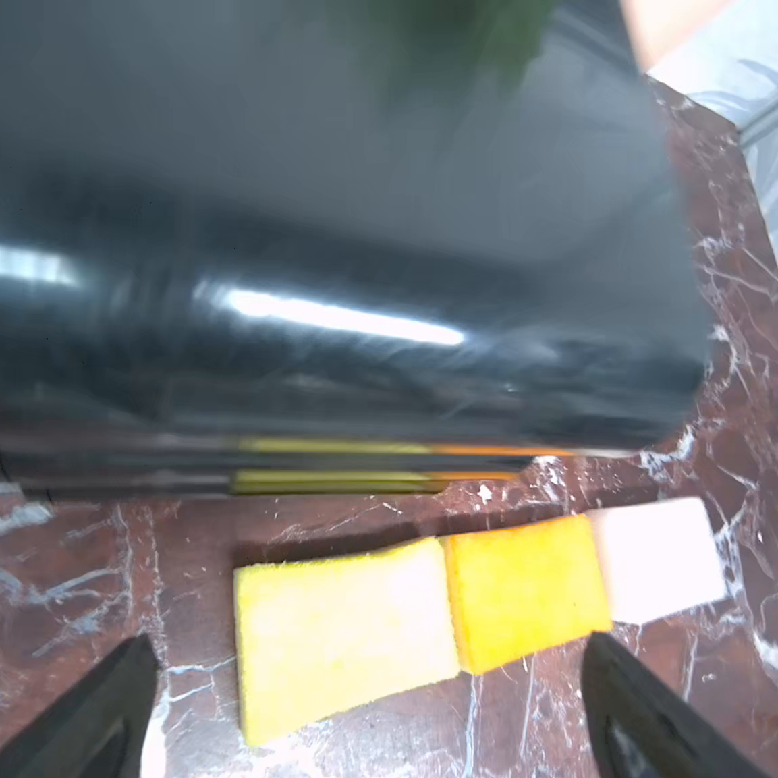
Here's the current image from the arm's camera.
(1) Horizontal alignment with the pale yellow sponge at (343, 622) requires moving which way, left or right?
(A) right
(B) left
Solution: B
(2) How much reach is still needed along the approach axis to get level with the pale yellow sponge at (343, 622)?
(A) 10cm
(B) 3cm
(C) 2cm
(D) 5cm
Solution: A
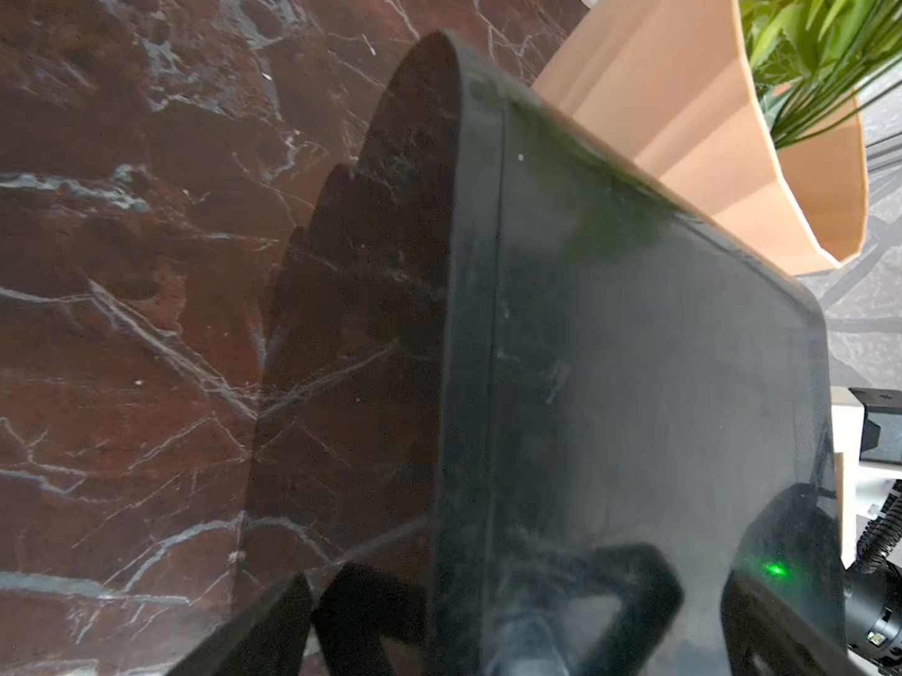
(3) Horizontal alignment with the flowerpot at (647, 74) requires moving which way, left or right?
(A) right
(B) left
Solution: A
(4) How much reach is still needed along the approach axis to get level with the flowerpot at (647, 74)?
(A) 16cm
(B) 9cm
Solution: A
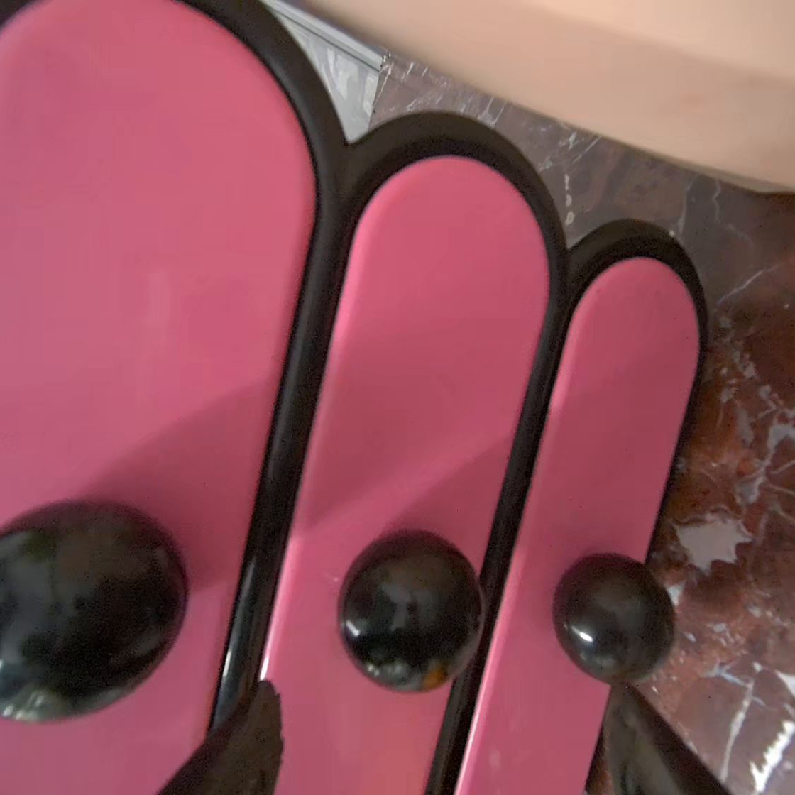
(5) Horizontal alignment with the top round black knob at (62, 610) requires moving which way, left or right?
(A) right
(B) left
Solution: B
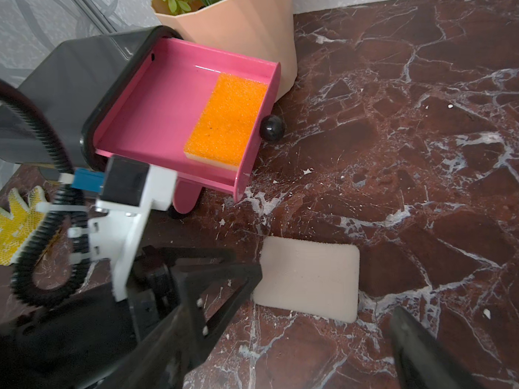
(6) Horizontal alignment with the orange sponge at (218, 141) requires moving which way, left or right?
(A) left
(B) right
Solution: A
